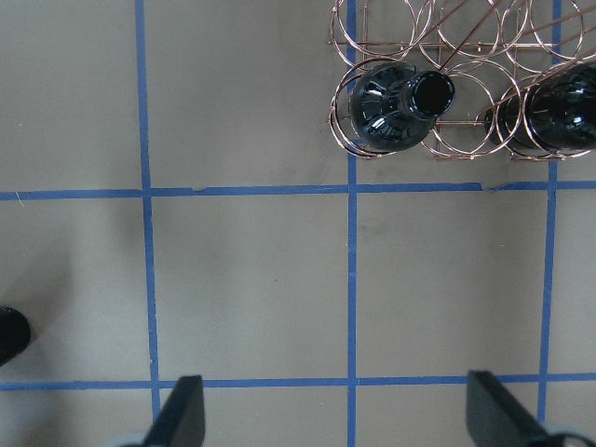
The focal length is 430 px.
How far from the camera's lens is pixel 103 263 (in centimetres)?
52.5

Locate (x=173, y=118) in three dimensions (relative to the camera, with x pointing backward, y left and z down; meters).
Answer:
(-0.506, 0.147, -0.123)

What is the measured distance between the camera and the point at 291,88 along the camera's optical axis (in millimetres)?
502

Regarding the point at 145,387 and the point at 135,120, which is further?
the point at 145,387

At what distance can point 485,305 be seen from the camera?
1.733ft

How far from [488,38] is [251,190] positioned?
0.323 metres

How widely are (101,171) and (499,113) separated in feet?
1.484

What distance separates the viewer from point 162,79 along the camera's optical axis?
501 millimetres

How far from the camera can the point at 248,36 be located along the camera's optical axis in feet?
1.627

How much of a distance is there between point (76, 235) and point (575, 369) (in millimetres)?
636

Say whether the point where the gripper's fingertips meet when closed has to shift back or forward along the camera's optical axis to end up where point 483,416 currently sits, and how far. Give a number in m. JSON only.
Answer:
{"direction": "back", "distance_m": 0.029}

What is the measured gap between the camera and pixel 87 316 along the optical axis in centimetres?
53.2

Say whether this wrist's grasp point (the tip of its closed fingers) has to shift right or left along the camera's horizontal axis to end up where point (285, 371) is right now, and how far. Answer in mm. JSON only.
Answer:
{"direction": "left", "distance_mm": 30}

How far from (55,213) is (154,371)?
0.226 m

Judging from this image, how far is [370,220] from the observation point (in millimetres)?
518

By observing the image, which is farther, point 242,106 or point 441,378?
point 441,378

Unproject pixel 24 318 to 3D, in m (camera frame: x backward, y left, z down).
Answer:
(-0.530, 0.338, 0.116)

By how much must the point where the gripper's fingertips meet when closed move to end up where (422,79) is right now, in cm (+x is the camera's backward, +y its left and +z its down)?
(-9.2, -6.0, -14.2)

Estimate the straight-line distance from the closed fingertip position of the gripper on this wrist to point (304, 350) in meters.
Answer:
0.388

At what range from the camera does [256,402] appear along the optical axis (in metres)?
0.542

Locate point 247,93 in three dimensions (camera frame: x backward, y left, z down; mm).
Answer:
(-503, 61, -151)

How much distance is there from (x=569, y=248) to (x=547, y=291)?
0.059m

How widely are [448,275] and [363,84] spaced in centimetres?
28.1

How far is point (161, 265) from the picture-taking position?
525mm
